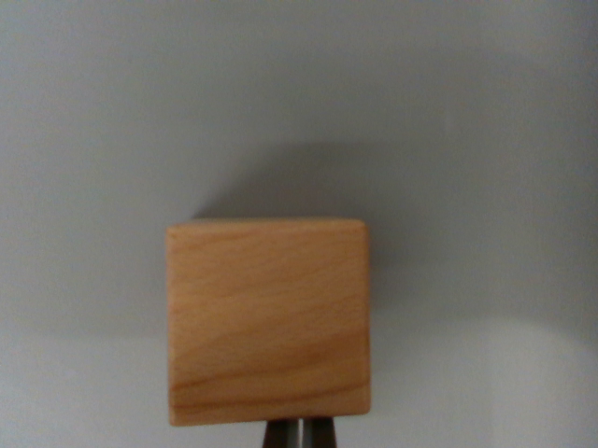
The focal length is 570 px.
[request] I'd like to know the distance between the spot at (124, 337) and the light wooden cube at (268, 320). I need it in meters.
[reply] 0.065 m
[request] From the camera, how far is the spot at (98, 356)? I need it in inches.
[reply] 6.3 in
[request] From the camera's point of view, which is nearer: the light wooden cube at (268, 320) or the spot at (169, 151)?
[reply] the light wooden cube at (268, 320)
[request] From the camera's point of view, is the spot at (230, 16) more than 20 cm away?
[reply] no
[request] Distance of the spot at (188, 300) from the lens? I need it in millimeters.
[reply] 114 mm
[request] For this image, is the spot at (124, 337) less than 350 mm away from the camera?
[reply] yes
